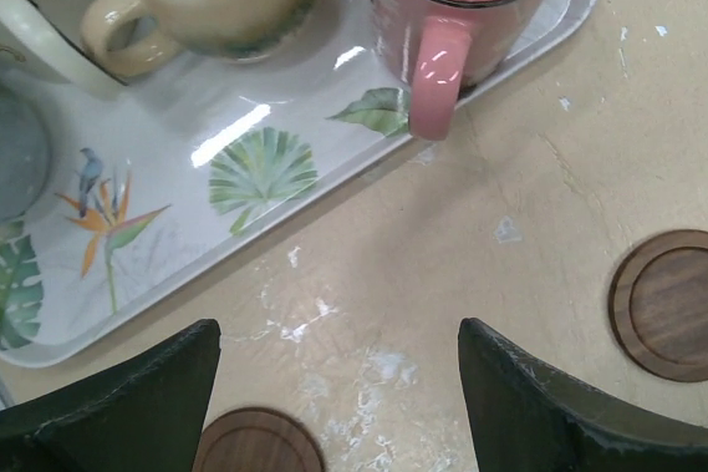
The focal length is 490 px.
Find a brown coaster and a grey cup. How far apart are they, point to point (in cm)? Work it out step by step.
Brown coaster: at (683, 319), depth ≈ 28.4 cm
Grey cup: at (5, 152), depth ≈ 26.7 cm
Difference across the image ≈ 40.1 cm
Depth difference = 28.4 − 26.7 = 1.7 cm
Distance = √(difference across the image² + depth difference²) = √(40.1² + 1.7²) = 40.1 cm
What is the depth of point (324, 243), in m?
0.307
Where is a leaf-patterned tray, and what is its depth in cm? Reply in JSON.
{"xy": [177, 171], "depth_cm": 30.9}
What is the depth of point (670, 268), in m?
0.284
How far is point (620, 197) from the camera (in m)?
0.292
